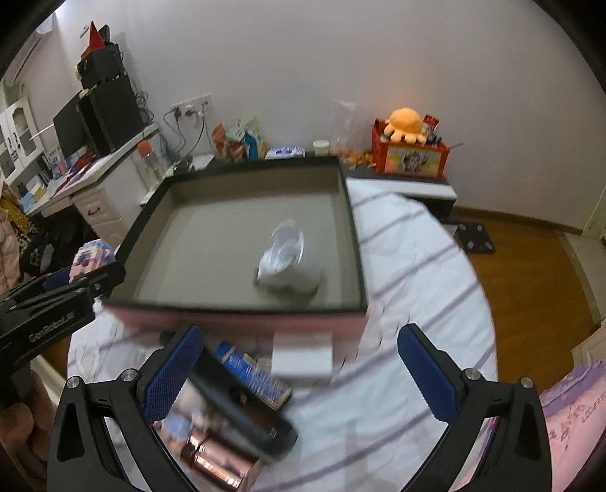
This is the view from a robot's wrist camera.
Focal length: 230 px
**Say whether the surface at 464,329 is located less than 34cm from the camera that shot this. (Y/N)**
Y

**Checking: how far is the surface at 348,69 from my camera right now? (in centimeters)**
74.3cm

**depth from camera for the surface at 159,195
(in centimeters)**
31.1cm

**how far away is the surface at 419,324 from the camera in this shot
(in centimeters)**
19.7cm

**I need to know: is the surface at 319,412 nearer the camera than the surface at 416,162 is? (Y/N)**
Y

**Please report the distance between the lens and the surface at 296,399. (in centimeters)**
17.0cm

**Distance from the surface at 419,324 to the surface at 416,162? (in centimeters)**
88.9cm

